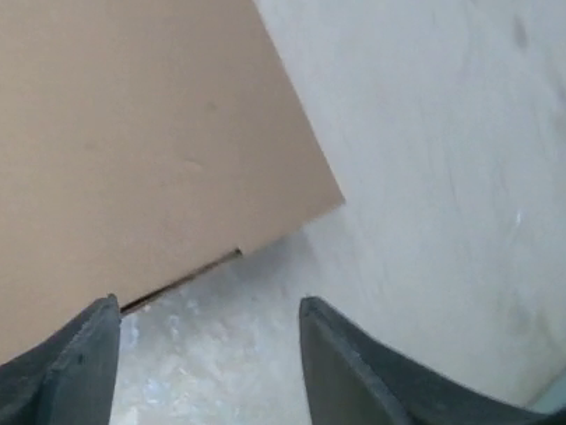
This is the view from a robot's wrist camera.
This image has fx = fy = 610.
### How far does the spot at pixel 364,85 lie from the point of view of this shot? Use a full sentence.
Seen from the camera, the spot at pixel 364,85 lies at a depth of 388 mm.

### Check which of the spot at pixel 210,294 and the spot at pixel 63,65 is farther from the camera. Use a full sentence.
For the spot at pixel 210,294 versus the spot at pixel 63,65, the deeper object is the spot at pixel 210,294.

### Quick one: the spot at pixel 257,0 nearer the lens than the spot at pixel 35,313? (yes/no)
No.

